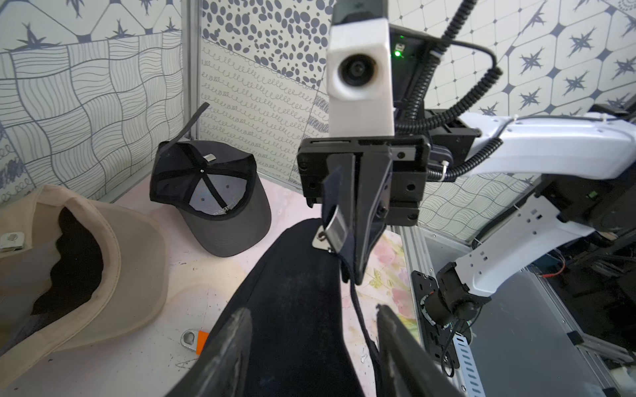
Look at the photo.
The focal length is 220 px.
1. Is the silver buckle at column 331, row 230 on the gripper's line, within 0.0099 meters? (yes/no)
no
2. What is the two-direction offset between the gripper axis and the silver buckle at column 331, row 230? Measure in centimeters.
0.9 centimeters to the right / 2.1 centimeters up
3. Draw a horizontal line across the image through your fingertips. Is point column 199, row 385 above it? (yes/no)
no
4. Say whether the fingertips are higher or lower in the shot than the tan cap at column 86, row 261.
lower
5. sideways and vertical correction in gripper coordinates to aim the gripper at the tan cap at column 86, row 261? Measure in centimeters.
34.8 centimeters to the left / 15.4 centimeters down
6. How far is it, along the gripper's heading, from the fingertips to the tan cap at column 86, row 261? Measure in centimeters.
19.9 centimeters
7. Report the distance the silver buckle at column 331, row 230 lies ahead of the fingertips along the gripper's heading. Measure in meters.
0.032 meters
